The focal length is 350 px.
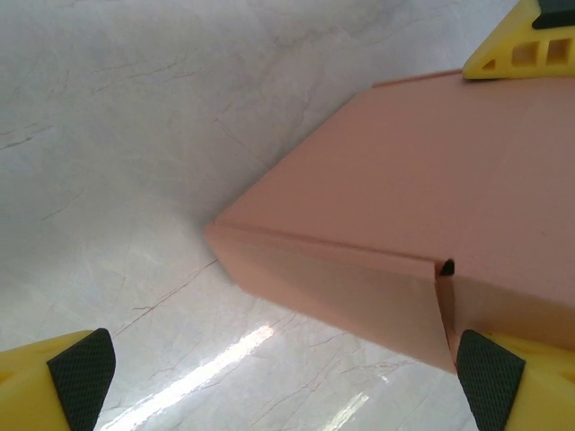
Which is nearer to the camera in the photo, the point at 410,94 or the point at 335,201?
the point at 335,201

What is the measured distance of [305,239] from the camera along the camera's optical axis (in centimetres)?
11.8

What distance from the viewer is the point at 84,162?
13.7cm

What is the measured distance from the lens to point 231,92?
0.18 m

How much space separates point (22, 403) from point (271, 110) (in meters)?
0.16

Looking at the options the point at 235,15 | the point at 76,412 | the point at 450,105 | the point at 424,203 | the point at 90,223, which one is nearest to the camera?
the point at 76,412

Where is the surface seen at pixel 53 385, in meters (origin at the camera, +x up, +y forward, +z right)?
(-0.034, 0.070, -0.046)

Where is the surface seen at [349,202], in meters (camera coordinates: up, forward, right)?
(0.005, 0.126, 0.024)

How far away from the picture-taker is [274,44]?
0.19 m

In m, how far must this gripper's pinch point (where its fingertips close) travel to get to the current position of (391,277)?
0.03

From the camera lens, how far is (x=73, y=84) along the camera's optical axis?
0.442 feet

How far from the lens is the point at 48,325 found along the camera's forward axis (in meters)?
0.13

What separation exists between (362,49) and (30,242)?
0.725 ft

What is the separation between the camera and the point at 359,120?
184 mm

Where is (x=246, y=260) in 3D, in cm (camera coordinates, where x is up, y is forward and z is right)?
(-1.8, 14.4, -1.5)

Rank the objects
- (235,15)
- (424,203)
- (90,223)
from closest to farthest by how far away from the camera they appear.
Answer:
(424,203), (90,223), (235,15)

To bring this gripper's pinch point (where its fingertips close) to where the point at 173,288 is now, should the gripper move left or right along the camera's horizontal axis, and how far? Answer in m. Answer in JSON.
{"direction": "left", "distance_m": 0.049}

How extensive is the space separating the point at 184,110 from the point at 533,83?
15.1 centimetres

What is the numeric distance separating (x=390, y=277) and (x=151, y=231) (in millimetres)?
102

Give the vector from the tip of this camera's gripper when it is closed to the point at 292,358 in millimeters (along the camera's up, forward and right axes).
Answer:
(-43, 102, 5)

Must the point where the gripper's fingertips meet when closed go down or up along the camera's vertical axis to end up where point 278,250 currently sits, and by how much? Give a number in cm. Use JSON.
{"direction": "up", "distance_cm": 2.4}

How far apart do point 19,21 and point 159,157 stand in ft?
0.22

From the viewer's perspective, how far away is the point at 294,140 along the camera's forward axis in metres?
0.20

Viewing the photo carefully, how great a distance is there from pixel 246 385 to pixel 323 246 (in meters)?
0.10

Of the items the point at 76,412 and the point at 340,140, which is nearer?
the point at 76,412

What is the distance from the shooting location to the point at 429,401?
275 mm

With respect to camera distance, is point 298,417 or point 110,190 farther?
point 298,417
